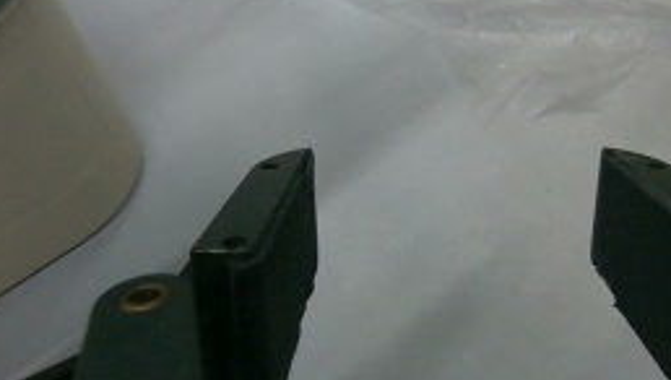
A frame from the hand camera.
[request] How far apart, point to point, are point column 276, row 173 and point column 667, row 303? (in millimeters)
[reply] 62
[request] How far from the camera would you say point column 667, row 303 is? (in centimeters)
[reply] 7.6
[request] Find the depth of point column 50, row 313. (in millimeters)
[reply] 162
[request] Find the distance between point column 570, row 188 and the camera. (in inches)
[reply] 6.1
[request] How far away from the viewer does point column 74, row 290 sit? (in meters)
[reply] 0.164
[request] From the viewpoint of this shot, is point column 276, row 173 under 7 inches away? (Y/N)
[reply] Y
